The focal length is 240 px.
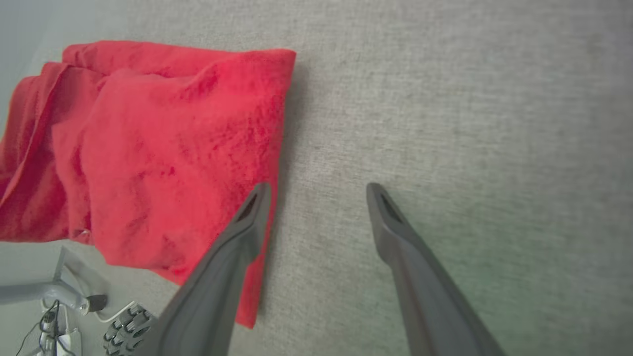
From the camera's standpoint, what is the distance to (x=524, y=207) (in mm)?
90

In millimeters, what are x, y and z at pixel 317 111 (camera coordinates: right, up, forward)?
(1, 33, 128)

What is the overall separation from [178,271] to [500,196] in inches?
6.18

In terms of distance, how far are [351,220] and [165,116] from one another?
10.5cm

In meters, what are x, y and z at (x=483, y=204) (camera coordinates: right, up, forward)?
(0.067, -0.012, 0.095)

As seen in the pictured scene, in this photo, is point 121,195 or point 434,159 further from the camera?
point 121,195

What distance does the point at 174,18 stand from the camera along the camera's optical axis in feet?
0.646

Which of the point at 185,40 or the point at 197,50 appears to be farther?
the point at 185,40

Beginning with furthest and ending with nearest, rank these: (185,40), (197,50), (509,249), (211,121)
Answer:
1. (185,40)
2. (197,50)
3. (211,121)
4. (509,249)

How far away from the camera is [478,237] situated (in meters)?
0.094

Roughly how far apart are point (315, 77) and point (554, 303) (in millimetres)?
141

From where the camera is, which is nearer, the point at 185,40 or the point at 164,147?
the point at 164,147

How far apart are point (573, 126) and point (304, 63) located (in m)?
0.122

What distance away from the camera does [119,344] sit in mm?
421

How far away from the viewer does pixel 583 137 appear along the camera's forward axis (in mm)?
85

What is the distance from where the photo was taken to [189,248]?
121mm

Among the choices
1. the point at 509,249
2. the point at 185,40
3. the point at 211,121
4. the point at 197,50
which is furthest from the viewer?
the point at 185,40

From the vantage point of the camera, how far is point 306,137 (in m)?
0.129

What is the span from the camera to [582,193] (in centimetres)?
8.3

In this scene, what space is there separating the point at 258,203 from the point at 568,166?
116mm

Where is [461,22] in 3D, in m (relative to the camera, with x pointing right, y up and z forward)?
(0.066, 0.069, 0.107)

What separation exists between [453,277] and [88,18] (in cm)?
45.3

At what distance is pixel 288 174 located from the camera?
0.430 ft
